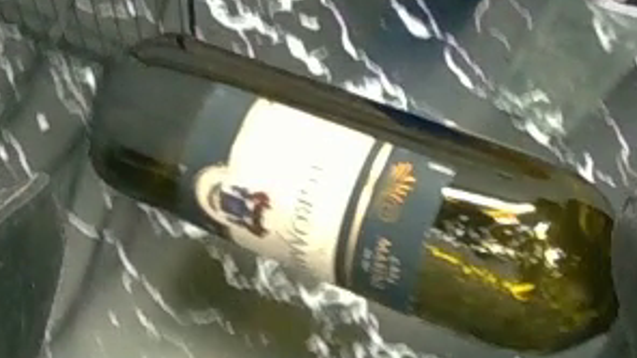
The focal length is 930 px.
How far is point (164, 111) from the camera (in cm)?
36.8
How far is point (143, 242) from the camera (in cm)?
49.5
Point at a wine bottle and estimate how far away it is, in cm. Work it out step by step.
Pixel: (403, 210)
Edges: (328, 282), (388, 109)
Span in pixels = sqrt((388 - 328)^2 + (282 - 109)^2) = 183 px
Real span ≈ 7.0 cm
Depth = focal length * real span / span in pixels = 930 * 7.0 / 183 = 35.6 cm
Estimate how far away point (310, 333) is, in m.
0.485
